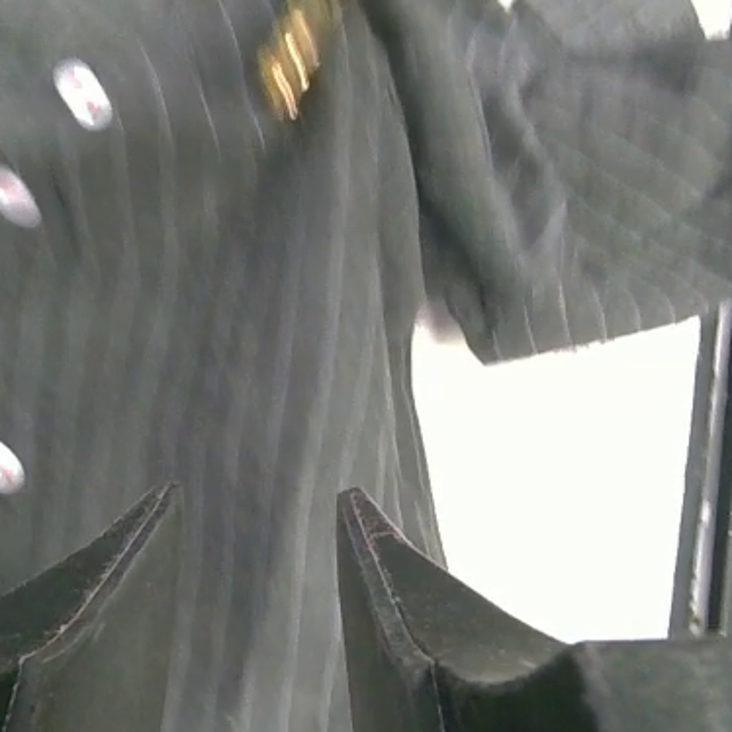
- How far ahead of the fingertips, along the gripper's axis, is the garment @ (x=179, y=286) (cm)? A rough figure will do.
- 11 cm from the fingertips.
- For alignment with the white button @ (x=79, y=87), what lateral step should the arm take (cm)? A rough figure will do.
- 6 cm left, more or less.
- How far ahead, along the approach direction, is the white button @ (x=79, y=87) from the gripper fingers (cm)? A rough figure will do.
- 16 cm more.
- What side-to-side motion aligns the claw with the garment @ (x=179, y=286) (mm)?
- It's 31 mm left.
